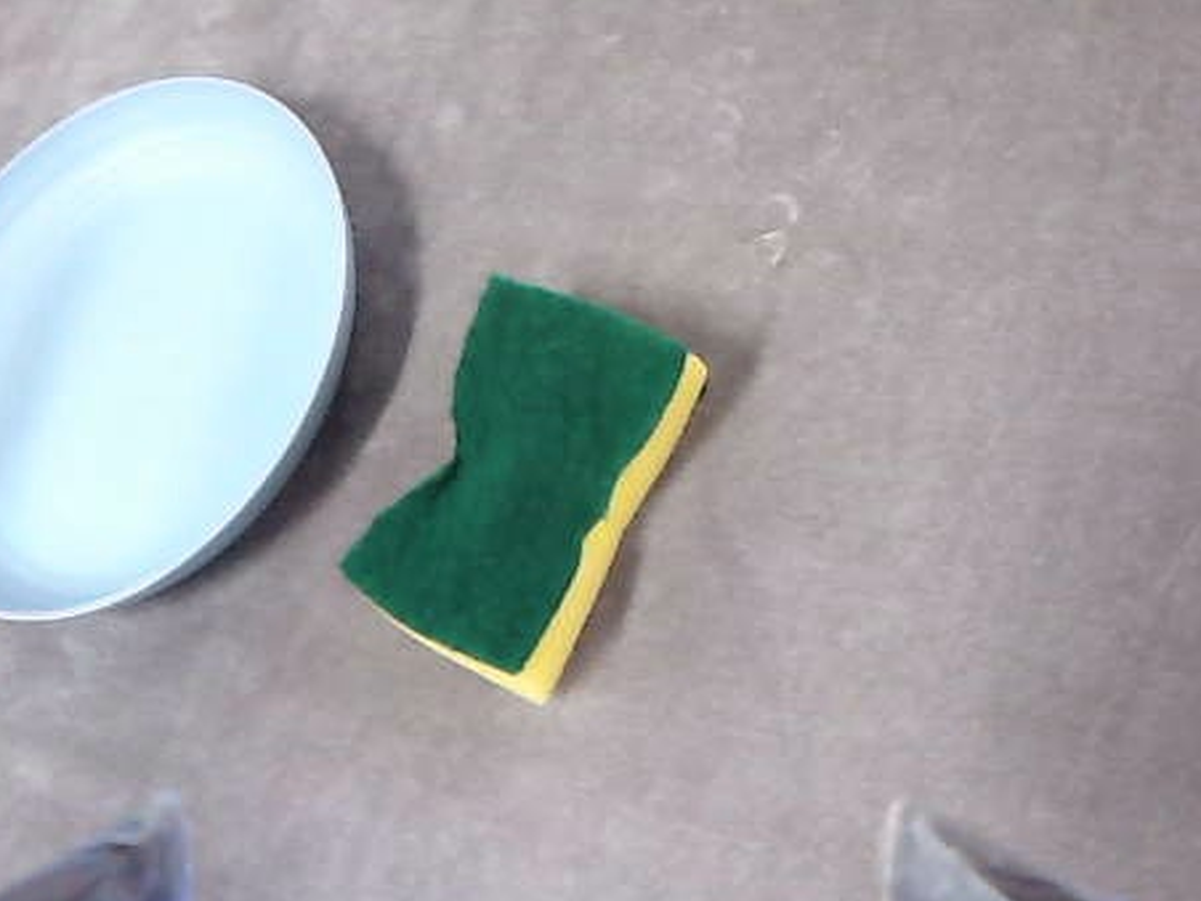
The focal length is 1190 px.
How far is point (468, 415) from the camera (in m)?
0.333
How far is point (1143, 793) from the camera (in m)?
0.267
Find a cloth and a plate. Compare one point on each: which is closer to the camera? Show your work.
Cloth: at (527, 485), depth ≈ 31.5 cm
Plate: at (118, 341), depth ≈ 43.6 cm
Depths: 31.5 < 43.6
Answer: cloth
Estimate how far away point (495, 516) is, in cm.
31.5
